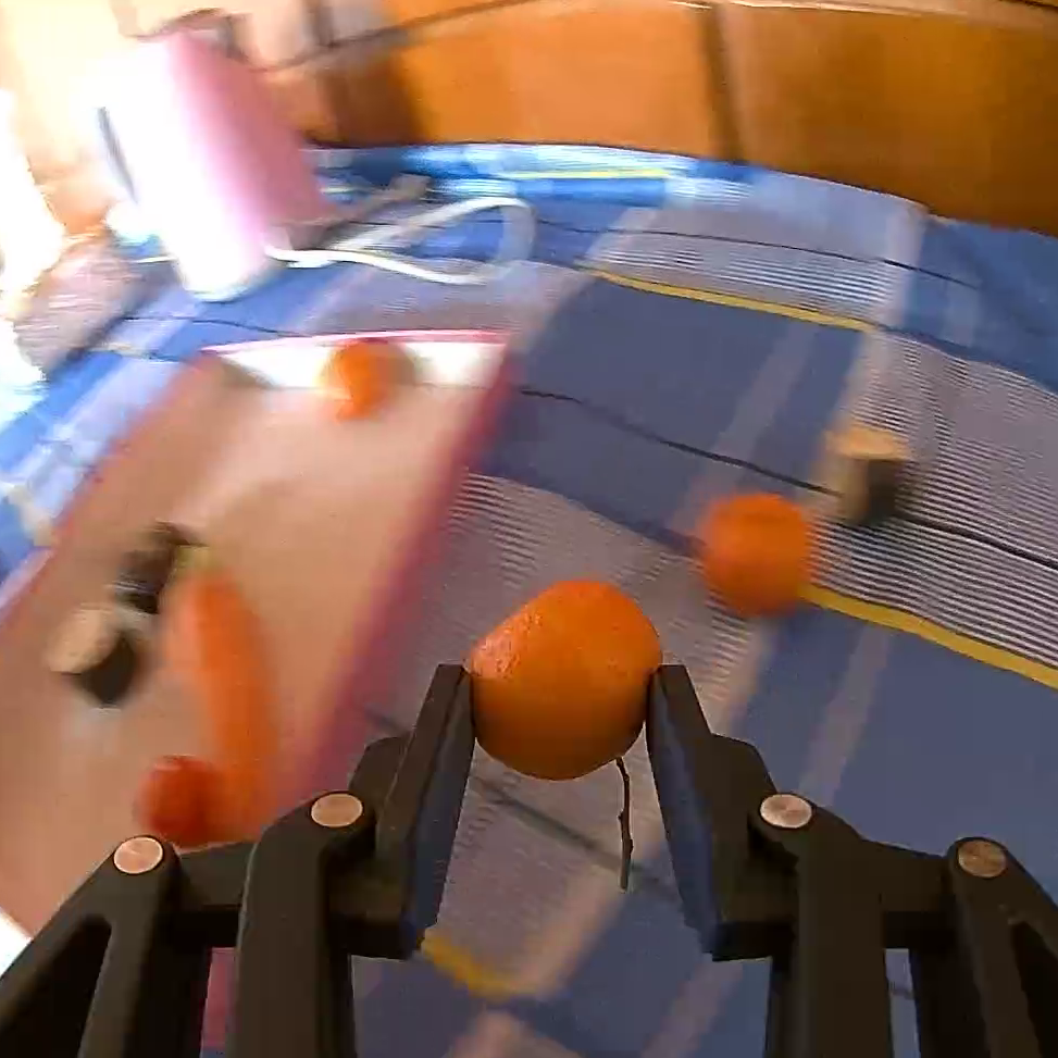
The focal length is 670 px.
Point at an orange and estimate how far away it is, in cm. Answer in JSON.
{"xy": [558, 675], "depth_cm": 11.3}
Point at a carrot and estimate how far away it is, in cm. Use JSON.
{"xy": [213, 636], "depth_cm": 20.6}
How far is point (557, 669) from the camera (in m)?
0.114
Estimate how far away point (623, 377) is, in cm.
30.8
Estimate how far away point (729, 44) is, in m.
0.370
